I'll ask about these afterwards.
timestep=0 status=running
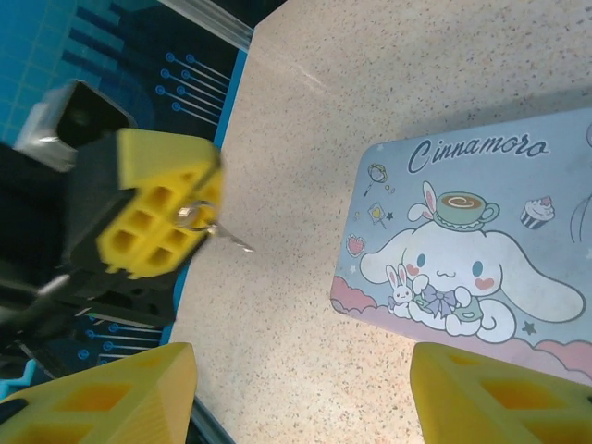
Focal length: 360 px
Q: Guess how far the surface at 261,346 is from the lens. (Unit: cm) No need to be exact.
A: About 45 cm
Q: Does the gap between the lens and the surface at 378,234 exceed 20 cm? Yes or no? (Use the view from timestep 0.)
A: Yes
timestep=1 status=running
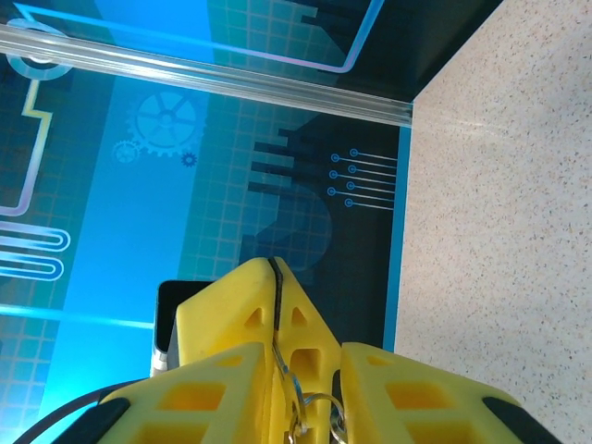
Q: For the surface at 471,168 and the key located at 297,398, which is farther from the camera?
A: The surface at 471,168
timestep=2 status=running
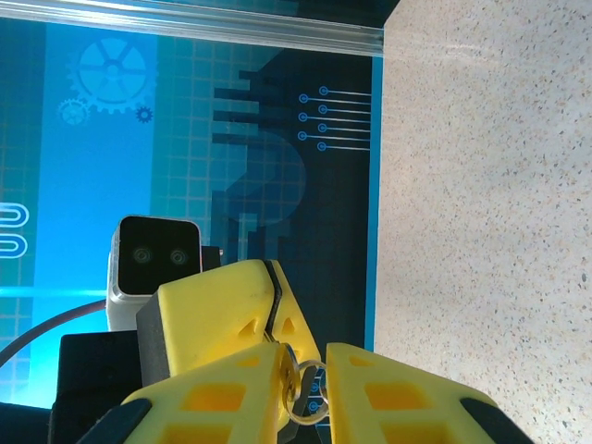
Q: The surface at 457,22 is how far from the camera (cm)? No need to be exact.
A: About 41 cm
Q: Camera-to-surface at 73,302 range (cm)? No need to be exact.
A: About 64 cm
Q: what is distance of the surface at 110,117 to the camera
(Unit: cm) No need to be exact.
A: About 65 cm
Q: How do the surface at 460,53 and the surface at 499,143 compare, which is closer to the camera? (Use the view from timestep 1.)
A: The surface at 499,143
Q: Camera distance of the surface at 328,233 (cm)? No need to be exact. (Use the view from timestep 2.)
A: About 71 cm
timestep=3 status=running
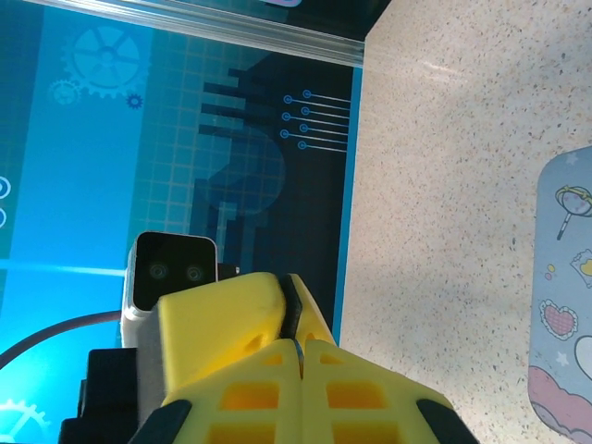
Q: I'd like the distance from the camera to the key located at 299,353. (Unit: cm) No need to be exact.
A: About 8 cm
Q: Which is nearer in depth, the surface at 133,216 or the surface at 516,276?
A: The surface at 516,276
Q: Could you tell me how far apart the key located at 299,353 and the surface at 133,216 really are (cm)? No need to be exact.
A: About 67 cm
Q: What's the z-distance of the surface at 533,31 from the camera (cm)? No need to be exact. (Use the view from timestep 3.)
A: About 29 cm
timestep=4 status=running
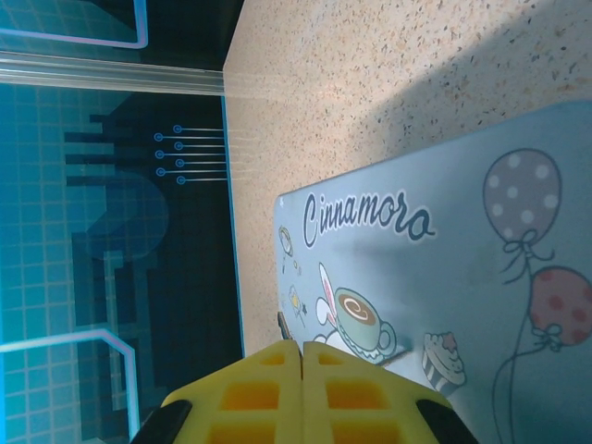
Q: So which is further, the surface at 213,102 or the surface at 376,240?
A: The surface at 213,102
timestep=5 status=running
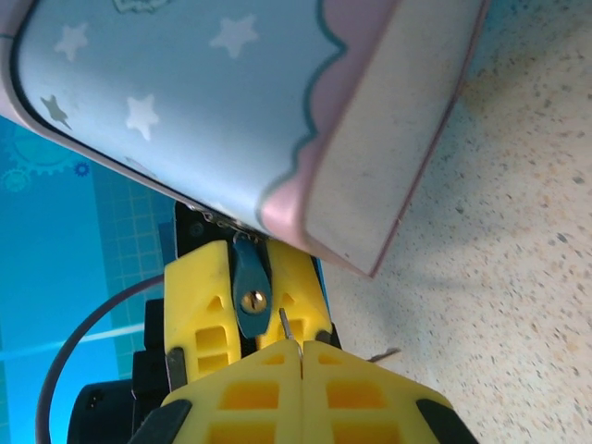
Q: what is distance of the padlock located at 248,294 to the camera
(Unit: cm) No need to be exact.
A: About 11 cm
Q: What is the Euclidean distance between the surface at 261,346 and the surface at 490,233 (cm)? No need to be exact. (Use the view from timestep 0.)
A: About 33 cm
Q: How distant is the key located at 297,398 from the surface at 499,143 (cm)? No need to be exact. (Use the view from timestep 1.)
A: About 43 cm
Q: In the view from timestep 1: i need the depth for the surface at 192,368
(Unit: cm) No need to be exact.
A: About 8 cm
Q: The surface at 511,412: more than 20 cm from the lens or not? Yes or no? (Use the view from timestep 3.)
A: Yes
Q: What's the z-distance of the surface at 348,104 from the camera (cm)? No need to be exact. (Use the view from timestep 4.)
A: About 27 cm
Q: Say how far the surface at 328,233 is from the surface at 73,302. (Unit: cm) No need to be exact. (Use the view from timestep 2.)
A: About 48 cm
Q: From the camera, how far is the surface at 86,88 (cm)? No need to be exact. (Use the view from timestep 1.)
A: About 72 cm
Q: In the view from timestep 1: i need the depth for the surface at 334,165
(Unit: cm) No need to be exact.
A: About 76 cm
